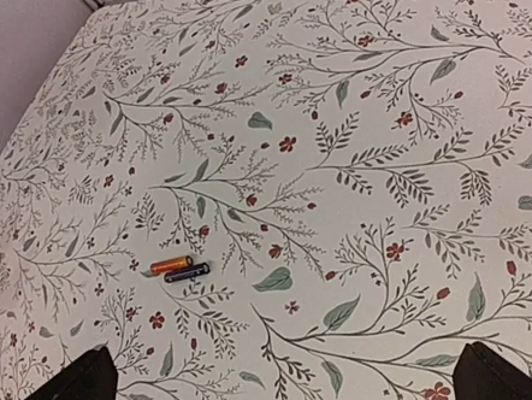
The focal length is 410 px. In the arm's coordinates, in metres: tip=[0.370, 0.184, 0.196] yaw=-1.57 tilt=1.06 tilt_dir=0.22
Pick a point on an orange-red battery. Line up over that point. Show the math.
Orange-red battery: at (176, 263)
Going straight down, the gripper lands at: (389, 387)
Gap right in the picture ≈ -0.175 m
Gap up in the picture ≈ 0.116 m
Picture right, in the arm's axes = (cos(yaw), sin(yaw)) = (cos(-1.57), sin(-1.57)) = (0.001, -1.000)
Picture up, in the arm's axes = (-sin(yaw), cos(yaw)) = (1.000, 0.001)
Move = gap right * picture right + gap up * picture up = -0.175 * (0.001, -1.000) + 0.116 * (1.000, 0.001) = (0.116, 0.175) m
New position = tip + move = (0.370, 0.184) + (0.116, 0.175) = (0.486, 0.359) m
Distance to move = sqrt(0.116^2 + 0.175^2) = 0.210 m
Lined up to begin with (within 0.02 m)? 0.210 >= 0.02, so no
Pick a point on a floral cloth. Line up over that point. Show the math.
Floral cloth: at (409, 171)
Going straight down, the gripper lands at: (389, 387)
Gap right in the picture ≈ 0.036 m
Gap up in the picture ≈ 0.156 m
Picture right, in the arm's axes = (cos(yaw), sin(yaw)) = (cos(-1.57), sin(-1.57)) = (0.001, -1.000)
Picture up, in the arm's axes = (-sin(yaw), cos(yaw)) = (1.000, 0.001)
Move = gap right * picture right + gap up * picture up = 0.036 * (0.001, -1.000) + 0.156 * (1.000, 0.001) = (0.156, -0.036) m
New position = tip + move = (0.370, 0.184) + (0.156, -0.036) = (0.526, 0.148) m
Distance to move = sqrt(0.156^2 + (-0.036)^2) = 0.160 m
Lined up to begin with (within 0.02 m)? 0.160 >= 0.02, so no
